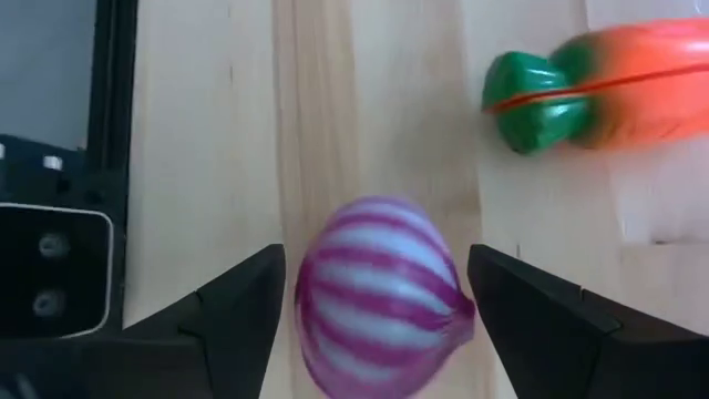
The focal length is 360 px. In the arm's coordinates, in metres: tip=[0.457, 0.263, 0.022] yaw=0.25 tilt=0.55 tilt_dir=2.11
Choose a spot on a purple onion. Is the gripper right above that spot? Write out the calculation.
Purple onion: pixel (378, 298)
Where the gripper would land: (387, 261)
Offset right in the image ≈ -0.001 m
Offset up in the image ≈ -0.009 m
Image right, in the arm's axes = (cos(yaw), sin(yaw)) = (cos(0.25), sin(0.25)) = (0.969, 0.247)
Image up, in the arm's axes = (-sin(yaw), cos(yaw)) = (-0.247, 0.969)
Move = offset right × image right + offset up × image up = -0.001 × (0.969, 0.247) + (-0.009) × (-0.247, 0.969) = (0.001, -0.009) m
Goal = tip + move = (0.457, 0.263) + (0.001, -0.009) = (0.458, 0.254) m
Length of the move = √(0.001² + (-0.009)²) = 0.009 m
Lined up (within 0.02 m)? 0.009 < 0.02, so yes
